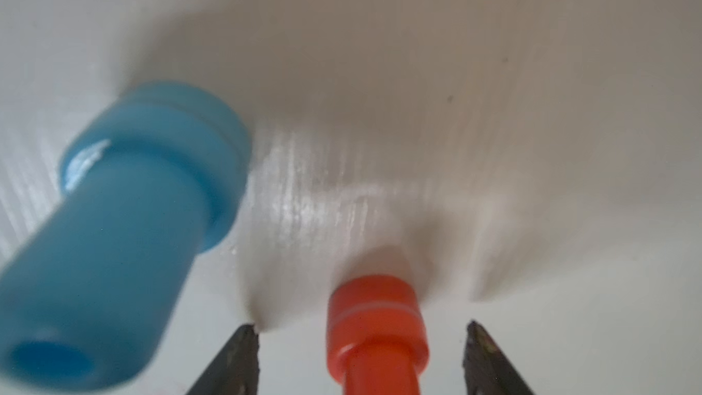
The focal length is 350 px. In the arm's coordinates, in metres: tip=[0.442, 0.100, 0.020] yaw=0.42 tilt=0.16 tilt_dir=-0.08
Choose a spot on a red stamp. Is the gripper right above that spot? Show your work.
Red stamp: at (373, 319)
Going straight down, the gripper lands at: (358, 321)
Offset right in the picture ≈ 0.002 m
Offset up in the picture ≈ 0.019 m
Picture right, in the arm's axes = (cos(yaw), sin(yaw)) = (cos(0.42), sin(0.42)) = (0.913, 0.408)
Picture up, in the arm's axes = (-sin(yaw), cos(yaw)) = (-0.408, 0.913)
Move = offset right × picture right + offset up × picture up = 0.002 × (0.913, 0.408) + 0.019 × (-0.408, 0.913) = (-0.006, 0.018) m
New position = tip + move = (0.442, 0.100) + (-0.006, 0.018) = (0.436, 0.118) m
Length of the move = √((-0.006)² + 0.018²) = 0.019 m
Lined up (within 0.02 m)? 0.019 < 0.02, so yes
